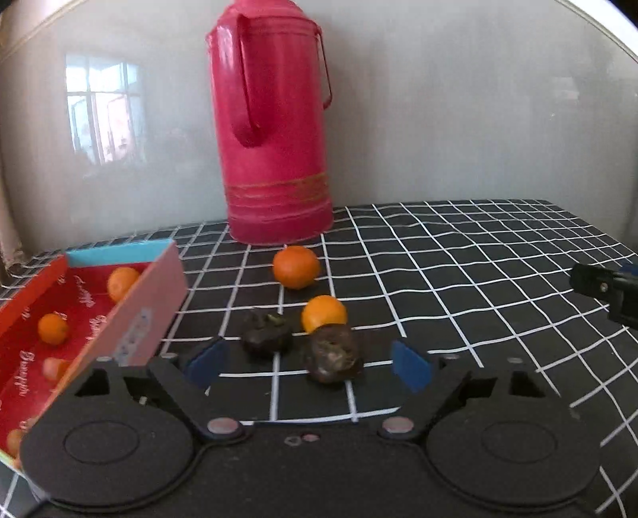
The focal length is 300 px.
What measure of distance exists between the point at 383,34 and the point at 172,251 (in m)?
0.460

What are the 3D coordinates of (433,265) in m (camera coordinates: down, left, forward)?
(-0.004, -0.127, 0.296)

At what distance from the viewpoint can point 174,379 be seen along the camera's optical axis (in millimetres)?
77

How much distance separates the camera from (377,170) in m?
0.477

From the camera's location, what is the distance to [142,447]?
4.6 centimetres

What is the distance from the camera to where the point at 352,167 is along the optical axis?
0.473m

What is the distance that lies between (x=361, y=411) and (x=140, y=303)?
0.168 meters

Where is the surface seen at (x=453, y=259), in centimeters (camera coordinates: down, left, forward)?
(-1.1, -15.6, 30.3)

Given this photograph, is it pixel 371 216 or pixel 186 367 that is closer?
pixel 186 367

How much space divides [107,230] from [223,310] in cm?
42.6

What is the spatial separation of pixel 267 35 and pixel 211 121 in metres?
0.212

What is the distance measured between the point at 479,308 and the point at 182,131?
19.41 inches

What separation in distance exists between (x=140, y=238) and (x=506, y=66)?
2.472 ft

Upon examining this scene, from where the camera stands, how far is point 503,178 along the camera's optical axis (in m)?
0.485

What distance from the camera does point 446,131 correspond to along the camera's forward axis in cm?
44.7

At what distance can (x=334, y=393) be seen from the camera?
0.560ft

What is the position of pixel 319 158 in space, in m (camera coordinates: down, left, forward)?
(-0.140, -0.009, 0.360)

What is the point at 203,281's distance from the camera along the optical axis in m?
0.302

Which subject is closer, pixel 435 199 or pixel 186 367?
pixel 186 367

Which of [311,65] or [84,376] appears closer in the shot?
[84,376]

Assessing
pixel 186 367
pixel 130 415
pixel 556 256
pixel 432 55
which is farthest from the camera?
pixel 432 55

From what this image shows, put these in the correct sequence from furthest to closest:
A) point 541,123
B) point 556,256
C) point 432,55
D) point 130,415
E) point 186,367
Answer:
point 541,123 > point 432,55 > point 556,256 > point 186,367 > point 130,415

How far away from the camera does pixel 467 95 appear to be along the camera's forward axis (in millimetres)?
415
